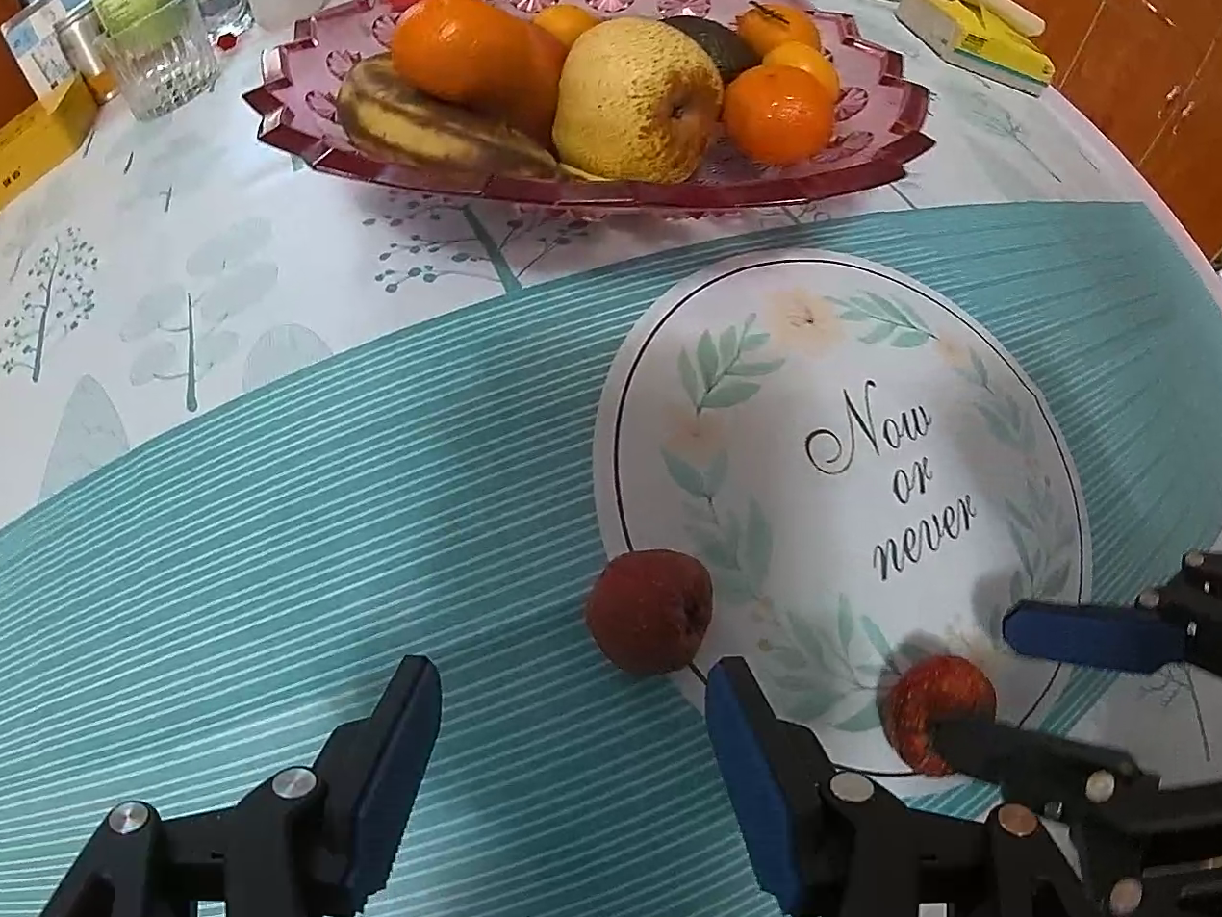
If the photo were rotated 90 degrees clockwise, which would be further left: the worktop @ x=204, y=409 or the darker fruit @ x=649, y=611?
The darker fruit
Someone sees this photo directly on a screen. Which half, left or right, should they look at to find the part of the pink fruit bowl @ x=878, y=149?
Right
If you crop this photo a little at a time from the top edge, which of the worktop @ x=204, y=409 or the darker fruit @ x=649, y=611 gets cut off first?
The worktop
